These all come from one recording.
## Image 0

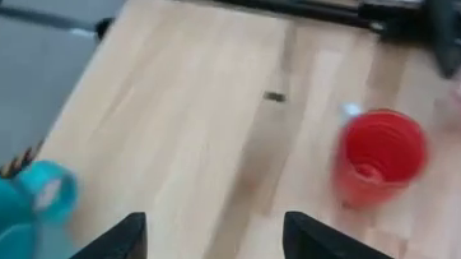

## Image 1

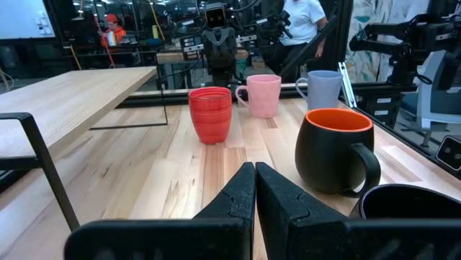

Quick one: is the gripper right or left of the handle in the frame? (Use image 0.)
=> right
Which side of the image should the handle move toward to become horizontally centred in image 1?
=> left
